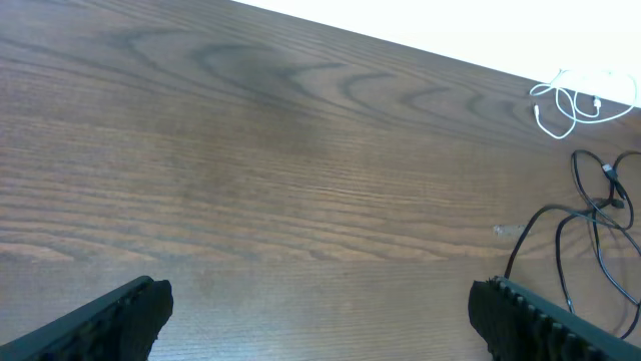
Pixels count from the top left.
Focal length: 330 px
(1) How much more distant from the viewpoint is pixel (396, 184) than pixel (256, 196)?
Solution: 7.6 cm
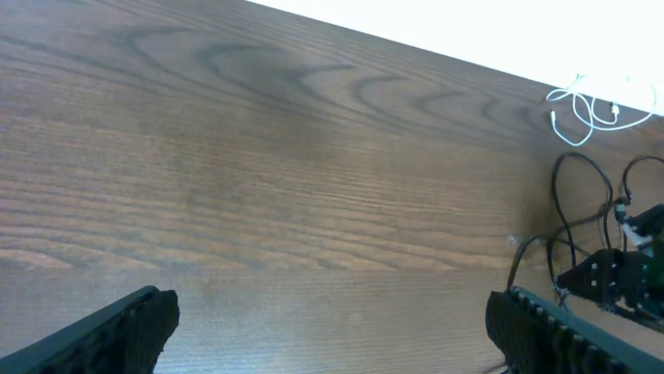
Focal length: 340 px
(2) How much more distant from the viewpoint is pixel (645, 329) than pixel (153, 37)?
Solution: 18.5 cm
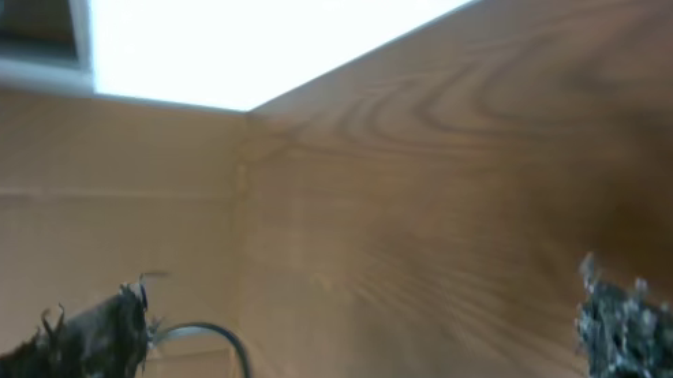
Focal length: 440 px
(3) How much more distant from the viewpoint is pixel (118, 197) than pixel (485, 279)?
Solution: 59.7 cm
